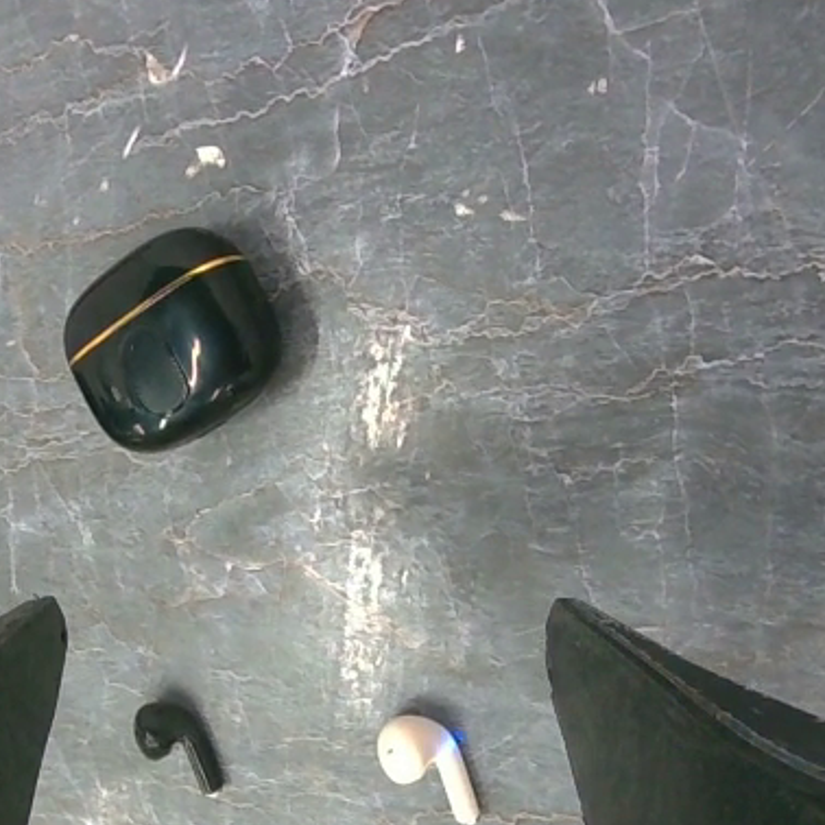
Is the black charging case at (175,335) located at the right of the gripper, in this picture? No
Does the hand's line of travel pass the black earbud at (160,723) at a distance of 5 cm or less? No
How far does the TCP still need to travel forward to reach the level of the black earbud at (160,723)? Still 2.5 cm.
How far does the hand need to go straight ahead to be even with the black charging case? 7.1 cm or so.
does the gripper's pointing line pass within 5 cm of the white earbud at (413,740) No
Along the gripper's axis, how far is the white earbud at (413,740) ahead of the jaws? It's 0.7 cm.
